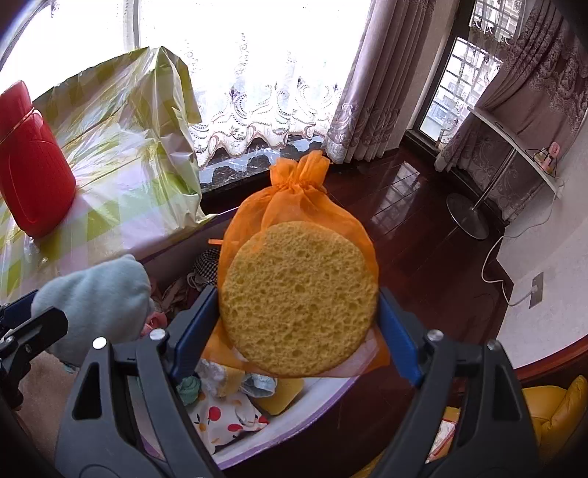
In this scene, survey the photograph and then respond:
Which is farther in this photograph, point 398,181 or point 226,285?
point 398,181

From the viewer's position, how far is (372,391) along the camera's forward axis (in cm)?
65.5

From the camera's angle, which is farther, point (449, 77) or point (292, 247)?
point (449, 77)

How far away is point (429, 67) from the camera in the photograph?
0.938 meters

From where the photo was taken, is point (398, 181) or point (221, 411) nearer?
point (221, 411)

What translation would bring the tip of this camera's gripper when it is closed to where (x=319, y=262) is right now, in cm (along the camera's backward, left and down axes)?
(2.2, -1.0, -2.0)

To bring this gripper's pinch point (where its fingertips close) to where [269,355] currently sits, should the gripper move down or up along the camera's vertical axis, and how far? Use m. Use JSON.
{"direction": "down", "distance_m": 0.021}

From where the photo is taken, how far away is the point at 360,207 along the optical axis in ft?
3.980

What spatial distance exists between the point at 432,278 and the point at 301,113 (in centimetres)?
109.1

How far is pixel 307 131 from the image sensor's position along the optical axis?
1203mm

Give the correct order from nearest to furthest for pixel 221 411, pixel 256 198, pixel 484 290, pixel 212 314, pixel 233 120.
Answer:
pixel 212 314
pixel 256 198
pixel 221 411
pixel 233 120
pixel 484 290

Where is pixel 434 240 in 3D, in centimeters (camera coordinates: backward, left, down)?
(-114.0, -79.6, 6.9)

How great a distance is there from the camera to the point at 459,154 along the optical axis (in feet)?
4.347

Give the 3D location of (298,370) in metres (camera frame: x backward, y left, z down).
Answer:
(-0.088, 0.000, 0.064)

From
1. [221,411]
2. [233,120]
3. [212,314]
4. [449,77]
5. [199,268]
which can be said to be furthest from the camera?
[449,77]

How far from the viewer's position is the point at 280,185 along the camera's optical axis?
145 mm

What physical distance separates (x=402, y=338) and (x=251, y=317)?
0.067 m

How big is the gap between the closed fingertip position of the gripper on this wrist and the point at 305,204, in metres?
0.051

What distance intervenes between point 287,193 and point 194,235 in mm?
183

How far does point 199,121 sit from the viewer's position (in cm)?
46.2

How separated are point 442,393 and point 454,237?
4.861ft

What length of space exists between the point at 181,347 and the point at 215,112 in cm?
95.8

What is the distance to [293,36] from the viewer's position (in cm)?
66.0

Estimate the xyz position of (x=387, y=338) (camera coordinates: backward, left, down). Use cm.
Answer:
(-8.8, -4.1, 5.0)

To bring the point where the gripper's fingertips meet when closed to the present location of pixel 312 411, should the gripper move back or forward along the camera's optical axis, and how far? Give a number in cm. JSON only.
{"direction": "forward", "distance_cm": 4.1}

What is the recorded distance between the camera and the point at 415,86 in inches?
39.39

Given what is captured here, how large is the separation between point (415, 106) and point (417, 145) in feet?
1.701
